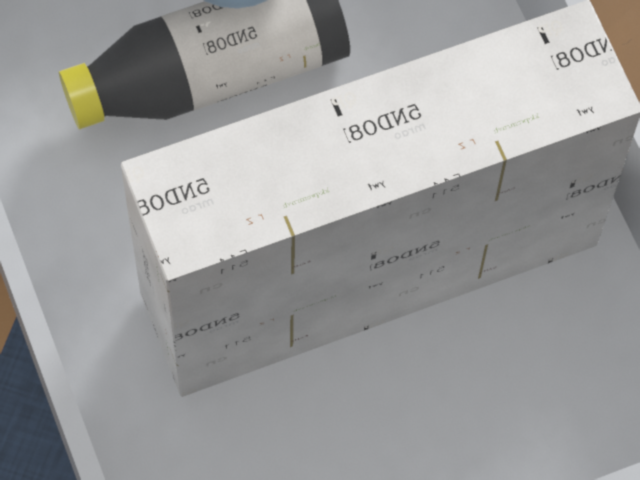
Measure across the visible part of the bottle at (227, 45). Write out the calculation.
True size ≈ 13.9 cm
Opposite edges: (67, 100), (340, 7)
Apparent size = sqrt((340 - 67)^2 + (100 - 7)^2) = 288 px
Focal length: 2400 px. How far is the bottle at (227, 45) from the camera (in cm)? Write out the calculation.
Depth = focal length * true size / apparent size = 2400 * 13.9 / 288 = 115.8 cm
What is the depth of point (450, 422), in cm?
112.0
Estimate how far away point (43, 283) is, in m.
1.152
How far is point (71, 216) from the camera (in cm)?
116.7
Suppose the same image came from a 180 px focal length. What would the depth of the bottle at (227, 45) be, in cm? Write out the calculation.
Depth = focal length * true size / apparent size = 180 * 13.9 / 288 = 8.7 cm
